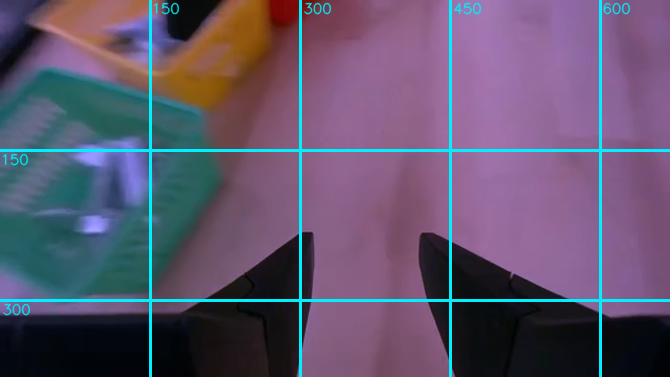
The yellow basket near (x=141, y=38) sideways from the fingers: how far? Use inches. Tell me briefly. Just about 6.8in to the left.
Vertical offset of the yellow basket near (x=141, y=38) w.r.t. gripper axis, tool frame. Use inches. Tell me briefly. Estimate: 3.1in up.
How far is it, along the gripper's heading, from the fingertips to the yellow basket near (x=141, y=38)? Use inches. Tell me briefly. 8.0in forward.
